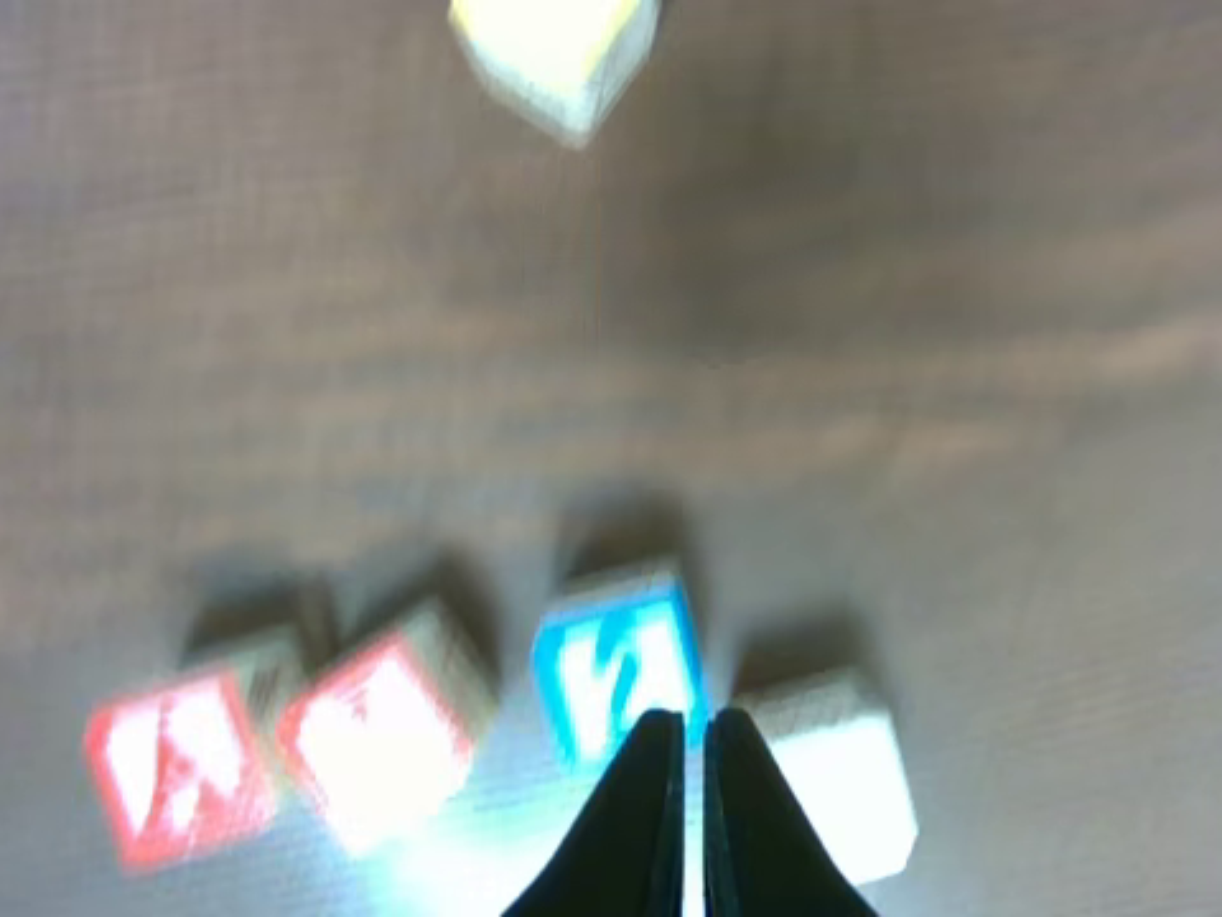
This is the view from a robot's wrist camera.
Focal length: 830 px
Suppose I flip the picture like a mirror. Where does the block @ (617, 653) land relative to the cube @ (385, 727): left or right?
Left.
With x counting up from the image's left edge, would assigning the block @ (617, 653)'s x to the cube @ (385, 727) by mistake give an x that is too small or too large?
Too large.
